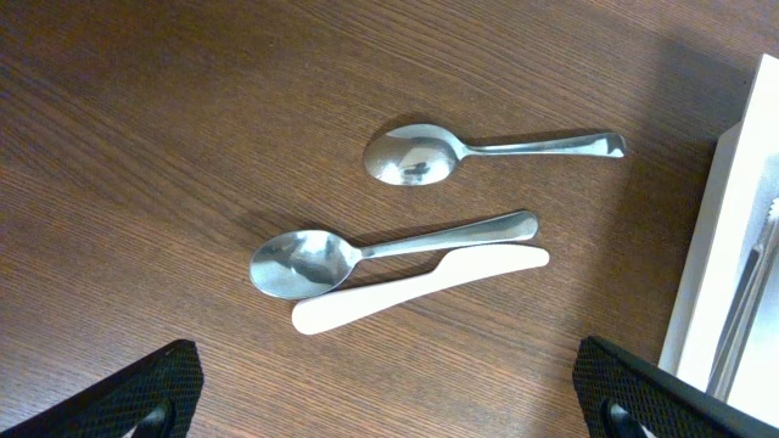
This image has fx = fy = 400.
How much approach distance remains between the fingertips and the spoon at (304, 262)?
13cm
Does the extended centerline of the gripper come within 5cm of the spoon at (304, 262)?
no
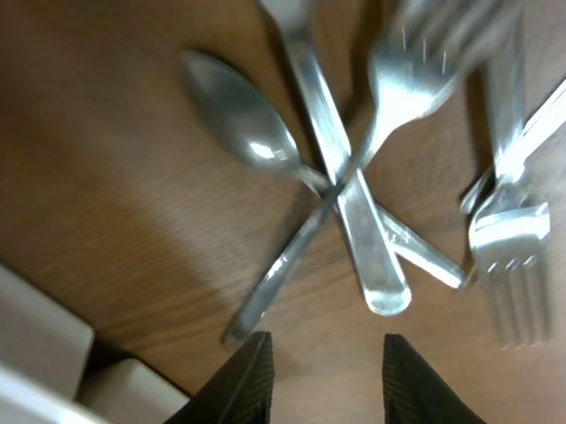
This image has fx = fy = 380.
How much approach distance remains between the fingertips and the metal spoon at (241, 117)?
5cm
Does the extended centerline of the gripper come within 5cm of the thin metal utensil at (508, 231)?
no
